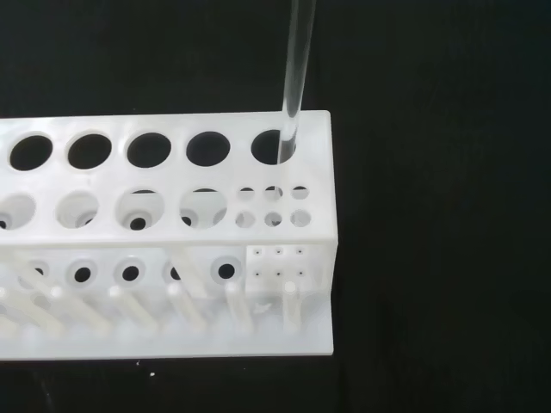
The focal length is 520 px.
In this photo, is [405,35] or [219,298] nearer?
[219,298]

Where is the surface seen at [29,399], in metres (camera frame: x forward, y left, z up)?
(0.285, 0.134, -0.104)

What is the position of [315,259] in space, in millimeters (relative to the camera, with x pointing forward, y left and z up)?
(300, -21, -30)

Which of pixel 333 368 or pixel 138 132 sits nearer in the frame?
pixel 138 132

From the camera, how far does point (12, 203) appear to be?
252 millimetres

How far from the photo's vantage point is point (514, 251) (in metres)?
0.314

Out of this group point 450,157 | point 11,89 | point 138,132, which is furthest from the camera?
point 11,89

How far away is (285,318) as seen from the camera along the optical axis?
27.7cm

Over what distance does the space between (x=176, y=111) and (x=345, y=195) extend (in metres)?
0.135

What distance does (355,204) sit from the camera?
0.332m

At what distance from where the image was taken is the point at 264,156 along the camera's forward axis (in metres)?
0.259

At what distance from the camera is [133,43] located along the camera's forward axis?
40.1cm

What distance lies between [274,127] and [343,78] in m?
0.143

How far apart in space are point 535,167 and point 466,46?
0.108 m

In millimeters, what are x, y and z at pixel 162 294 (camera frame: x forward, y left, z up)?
(306, 67, -51)

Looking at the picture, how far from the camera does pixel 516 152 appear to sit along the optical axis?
13.64 inches

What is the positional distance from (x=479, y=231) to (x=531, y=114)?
0.100m

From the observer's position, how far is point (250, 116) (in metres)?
0.260

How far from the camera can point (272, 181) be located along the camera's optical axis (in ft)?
0.795

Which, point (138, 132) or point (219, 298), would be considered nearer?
point (138, 132)

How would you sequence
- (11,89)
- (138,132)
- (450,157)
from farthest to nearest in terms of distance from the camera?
(11,89) → (450,157) → (138,132)

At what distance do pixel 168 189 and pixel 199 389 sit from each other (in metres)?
0.115

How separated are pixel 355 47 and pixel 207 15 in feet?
0.389
